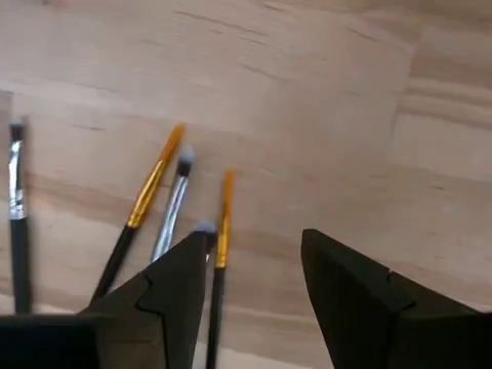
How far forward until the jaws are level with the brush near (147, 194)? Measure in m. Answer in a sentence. In the pointing direction, the distance still to close between the jaws and the brush near (147, 194) is 0.023 m.
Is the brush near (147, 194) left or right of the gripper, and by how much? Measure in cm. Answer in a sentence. Seen from the wrist camera, the brush near (147, 194) is offset from the fingertips by 4.2 cm to the left.
